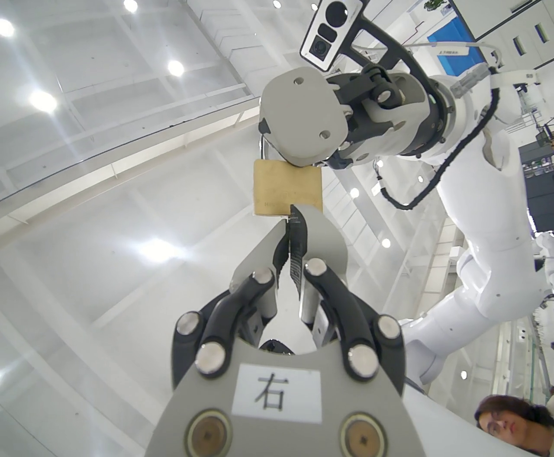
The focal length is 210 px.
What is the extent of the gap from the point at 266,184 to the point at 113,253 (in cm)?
311.8

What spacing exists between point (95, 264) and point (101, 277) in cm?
16.6

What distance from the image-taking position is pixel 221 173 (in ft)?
11.088

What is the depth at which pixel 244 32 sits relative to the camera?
3.558 metres

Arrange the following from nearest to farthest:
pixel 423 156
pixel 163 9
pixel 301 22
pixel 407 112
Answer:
pixel 407 112, pixel 423 156, pixel 163 9, pixel 301 22

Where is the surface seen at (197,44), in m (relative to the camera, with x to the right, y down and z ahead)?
(-1.439, -3.021, 3.424)

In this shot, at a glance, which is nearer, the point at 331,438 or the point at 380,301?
the point at 331,438

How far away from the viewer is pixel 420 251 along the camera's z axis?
4.697 meters

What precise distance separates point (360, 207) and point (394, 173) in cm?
148.6

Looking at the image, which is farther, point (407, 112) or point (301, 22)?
point (301, 22)

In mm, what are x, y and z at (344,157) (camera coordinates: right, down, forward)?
(50, -46, 157)

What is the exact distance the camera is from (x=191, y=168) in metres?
3.174

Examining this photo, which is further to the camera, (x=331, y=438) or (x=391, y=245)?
(x=391, y=245)

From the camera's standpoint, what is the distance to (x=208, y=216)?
10.370ft

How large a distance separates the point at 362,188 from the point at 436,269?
95.40 inches

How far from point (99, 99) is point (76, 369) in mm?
3371

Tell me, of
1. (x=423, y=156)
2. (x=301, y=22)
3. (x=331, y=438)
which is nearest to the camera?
(x=331, y=438)

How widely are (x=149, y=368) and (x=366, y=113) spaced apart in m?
3.297

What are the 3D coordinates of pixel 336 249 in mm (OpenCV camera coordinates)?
(27, 15, 98)

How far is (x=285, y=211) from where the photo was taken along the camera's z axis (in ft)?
0.413

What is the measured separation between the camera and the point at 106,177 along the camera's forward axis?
2.455 meters

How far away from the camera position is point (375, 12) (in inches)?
150.42

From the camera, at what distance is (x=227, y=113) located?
3.133 metres
